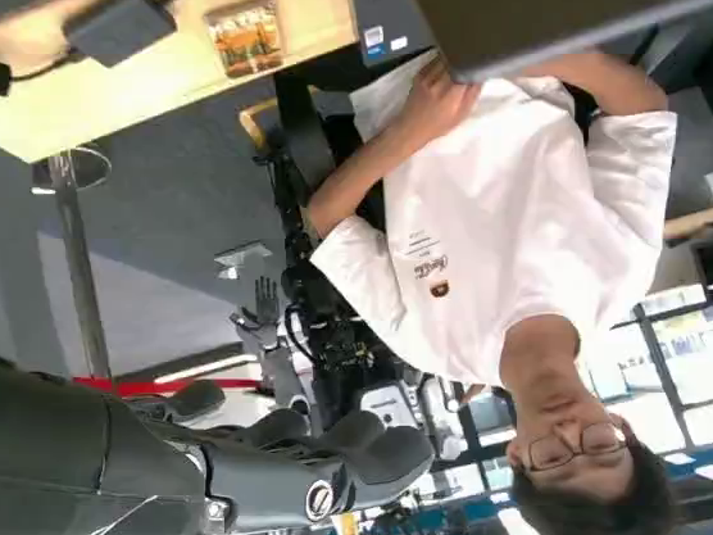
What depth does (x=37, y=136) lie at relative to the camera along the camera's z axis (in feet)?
1.75

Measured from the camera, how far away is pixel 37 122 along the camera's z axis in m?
0.51

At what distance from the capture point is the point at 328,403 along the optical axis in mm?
2043

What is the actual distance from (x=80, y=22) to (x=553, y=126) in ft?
2.19

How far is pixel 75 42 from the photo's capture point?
0.42 m

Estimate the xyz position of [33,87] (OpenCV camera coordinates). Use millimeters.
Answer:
(-290, -162, 469)

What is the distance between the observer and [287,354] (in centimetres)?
199.6

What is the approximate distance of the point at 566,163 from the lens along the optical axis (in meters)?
0.84

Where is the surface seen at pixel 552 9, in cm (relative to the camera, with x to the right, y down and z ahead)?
(6.0, -8.0, 18.3)

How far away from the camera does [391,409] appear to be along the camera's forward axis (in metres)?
2.01

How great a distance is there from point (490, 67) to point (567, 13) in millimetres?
28

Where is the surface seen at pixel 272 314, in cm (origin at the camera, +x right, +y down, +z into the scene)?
(-31.7, 17.7, 203.8)

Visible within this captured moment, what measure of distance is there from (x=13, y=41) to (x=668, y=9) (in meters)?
0.44

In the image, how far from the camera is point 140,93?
518mm

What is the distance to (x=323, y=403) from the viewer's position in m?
2.06
